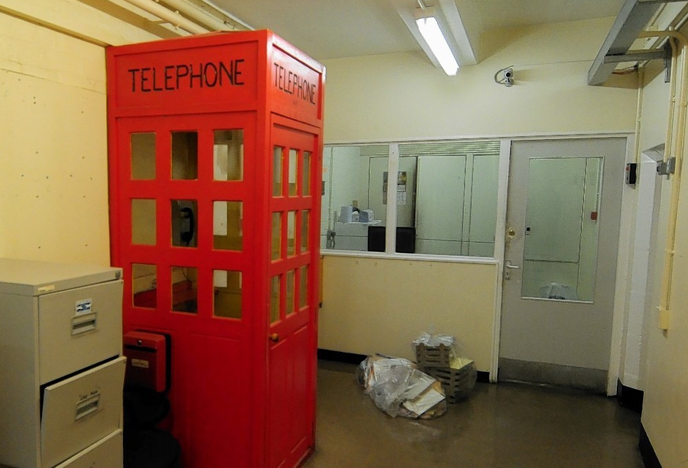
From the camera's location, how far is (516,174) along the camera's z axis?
448 cm

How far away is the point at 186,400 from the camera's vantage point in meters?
2.50

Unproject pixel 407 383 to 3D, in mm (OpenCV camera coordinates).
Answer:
(503, 1229, 3995)

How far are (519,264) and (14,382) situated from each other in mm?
4034

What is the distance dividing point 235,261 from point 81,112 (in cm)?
116

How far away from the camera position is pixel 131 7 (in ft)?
8.54

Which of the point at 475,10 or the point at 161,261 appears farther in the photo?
the point at 475,10

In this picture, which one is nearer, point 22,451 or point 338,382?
point 22,451

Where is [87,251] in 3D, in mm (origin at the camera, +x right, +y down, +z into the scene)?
(-1412, 94, 2489)

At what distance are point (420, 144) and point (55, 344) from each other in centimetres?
378

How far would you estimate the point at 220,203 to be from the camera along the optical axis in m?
2.48

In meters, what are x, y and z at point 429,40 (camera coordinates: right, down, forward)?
(0.58, -1.35, 3.45)

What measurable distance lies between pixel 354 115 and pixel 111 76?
8.66ft

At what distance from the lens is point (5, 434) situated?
4.98 ft

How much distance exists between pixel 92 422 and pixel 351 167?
3.69 m

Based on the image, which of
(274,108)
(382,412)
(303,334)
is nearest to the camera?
(274,108)

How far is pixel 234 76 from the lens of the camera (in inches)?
91.1

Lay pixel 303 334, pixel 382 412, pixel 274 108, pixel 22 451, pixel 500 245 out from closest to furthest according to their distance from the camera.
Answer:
pixel 22 451, pixel 274 108, pixel 303 334, pixel 382 412, pixel 500 245

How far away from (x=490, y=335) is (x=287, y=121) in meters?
3.00

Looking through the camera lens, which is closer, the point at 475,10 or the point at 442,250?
the point at 475,10

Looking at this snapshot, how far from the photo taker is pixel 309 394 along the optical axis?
10.1ft

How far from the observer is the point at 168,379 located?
8.01 ft

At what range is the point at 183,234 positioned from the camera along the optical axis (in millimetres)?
2618
